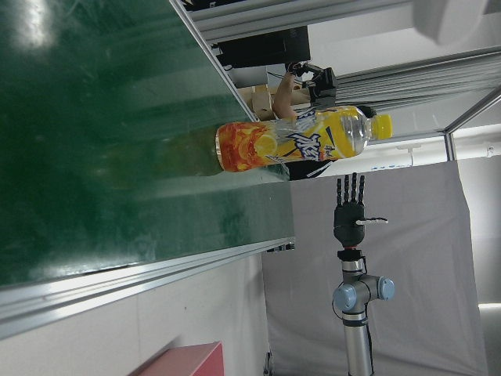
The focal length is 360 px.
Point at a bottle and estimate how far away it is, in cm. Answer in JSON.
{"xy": [334, 133], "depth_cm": 45.5}
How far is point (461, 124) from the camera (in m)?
1.447
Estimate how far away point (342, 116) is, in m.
0.456
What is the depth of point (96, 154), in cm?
20.6
